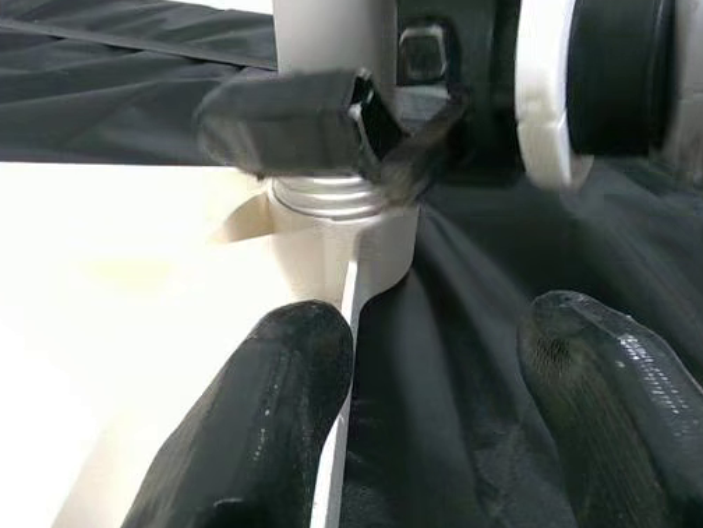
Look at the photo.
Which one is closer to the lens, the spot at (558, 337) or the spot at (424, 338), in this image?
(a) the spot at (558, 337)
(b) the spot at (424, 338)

a

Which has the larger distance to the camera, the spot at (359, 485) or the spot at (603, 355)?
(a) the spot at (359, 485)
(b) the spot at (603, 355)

a

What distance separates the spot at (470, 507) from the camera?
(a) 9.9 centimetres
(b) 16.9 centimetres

b

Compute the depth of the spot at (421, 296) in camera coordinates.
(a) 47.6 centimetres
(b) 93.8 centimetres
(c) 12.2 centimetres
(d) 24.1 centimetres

d

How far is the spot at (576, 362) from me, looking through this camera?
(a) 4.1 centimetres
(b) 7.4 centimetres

b

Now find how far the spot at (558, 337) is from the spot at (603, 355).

1.2 centimetres

